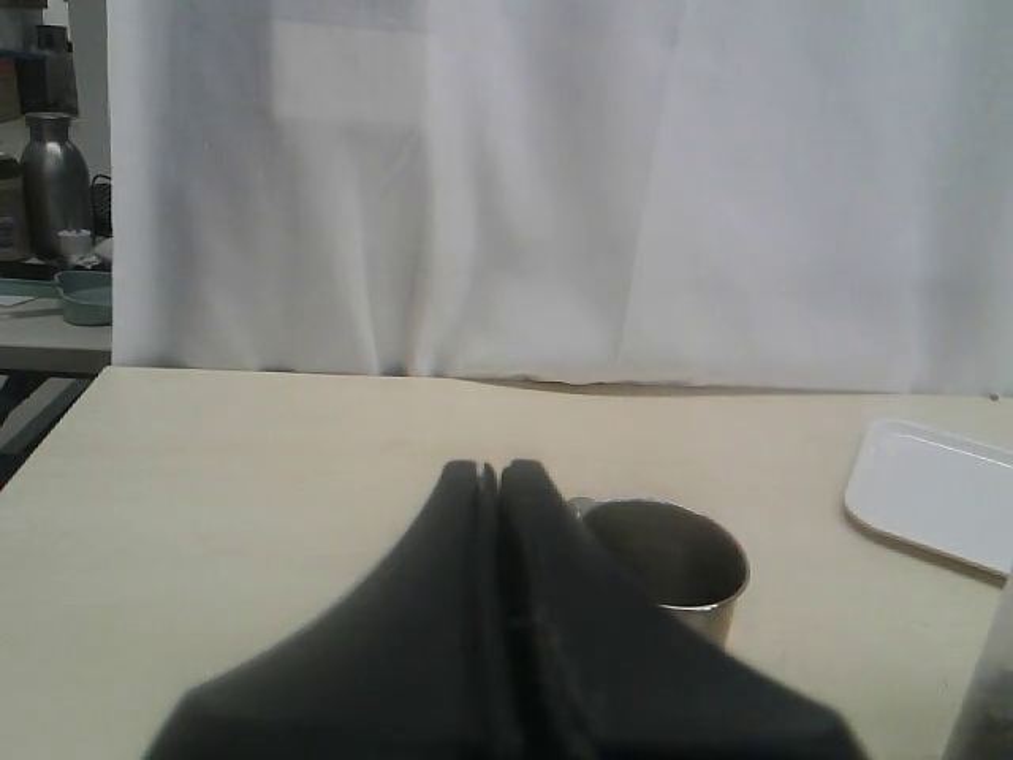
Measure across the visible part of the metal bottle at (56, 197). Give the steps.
Physical size ≈ 18.9 cm
Opposite edges: (53, 113), (59, 256)
Size in pixels = √((59 − 53)² + (256 − 113)²) = 143 px
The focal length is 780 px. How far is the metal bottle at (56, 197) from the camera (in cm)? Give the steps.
Depth = focal length × physical size / size in pixels = 780 × 18.9 / 143 = 103.1 cm
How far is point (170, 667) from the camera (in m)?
0.388
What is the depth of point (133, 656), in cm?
39.2
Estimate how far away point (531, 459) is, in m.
0.598
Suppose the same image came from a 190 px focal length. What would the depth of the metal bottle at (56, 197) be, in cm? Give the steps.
Depth = focal length × physical size / size in pixels = 190 × 18.9 / 143 = 25.1 cm
